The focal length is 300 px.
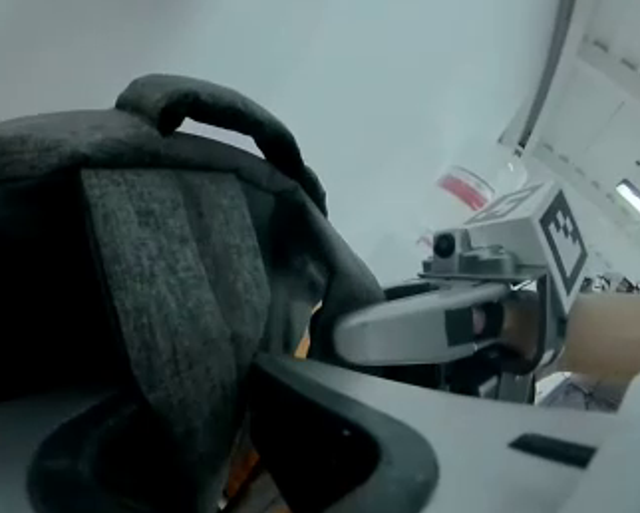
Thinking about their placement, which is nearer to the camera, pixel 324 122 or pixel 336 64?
pixel 336 64

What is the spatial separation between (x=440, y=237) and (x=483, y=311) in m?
0.07

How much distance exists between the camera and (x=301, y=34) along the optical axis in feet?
1.29

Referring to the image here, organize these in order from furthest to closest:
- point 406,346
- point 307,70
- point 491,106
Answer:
point 491,106 → point 307,70 → point 406,346

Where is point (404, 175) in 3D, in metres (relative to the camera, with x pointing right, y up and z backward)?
(0.308, 0.278, -1.075)

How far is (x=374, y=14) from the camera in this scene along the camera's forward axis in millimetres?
468

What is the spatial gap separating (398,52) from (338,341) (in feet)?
2.26

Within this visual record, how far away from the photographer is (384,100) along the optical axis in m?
0.69

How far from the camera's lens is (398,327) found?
0.488 feet

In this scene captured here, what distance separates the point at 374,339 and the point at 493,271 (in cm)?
9.5

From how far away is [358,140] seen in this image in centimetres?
72.6

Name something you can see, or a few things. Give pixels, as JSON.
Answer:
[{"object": "grey shoulder strap", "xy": [169, 279]}]

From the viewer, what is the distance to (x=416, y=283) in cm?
23.7

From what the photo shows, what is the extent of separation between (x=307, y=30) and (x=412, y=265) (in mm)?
839

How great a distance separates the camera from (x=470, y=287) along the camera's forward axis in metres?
0.18

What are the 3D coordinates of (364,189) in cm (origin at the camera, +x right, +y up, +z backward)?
(14.1, 20.1, -93.3)

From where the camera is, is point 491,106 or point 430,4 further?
point 491,106

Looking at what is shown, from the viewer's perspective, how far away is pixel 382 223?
1.15 metres
